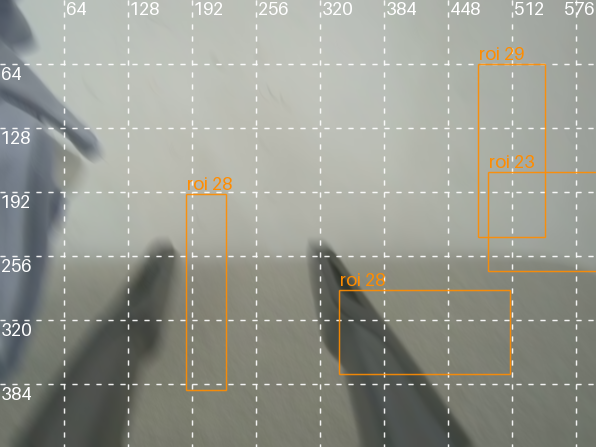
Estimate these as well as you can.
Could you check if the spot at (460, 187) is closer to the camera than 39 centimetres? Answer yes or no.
no

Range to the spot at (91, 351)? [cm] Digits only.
6.4

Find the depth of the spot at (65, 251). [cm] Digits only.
61.7

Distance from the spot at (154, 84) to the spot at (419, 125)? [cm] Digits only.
40.1

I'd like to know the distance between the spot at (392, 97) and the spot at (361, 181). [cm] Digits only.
13.5

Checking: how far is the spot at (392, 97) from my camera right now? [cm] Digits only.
52.4

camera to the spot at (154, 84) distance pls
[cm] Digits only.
48.3

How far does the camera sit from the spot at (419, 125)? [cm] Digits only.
54.7

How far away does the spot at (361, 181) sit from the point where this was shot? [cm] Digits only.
58.6

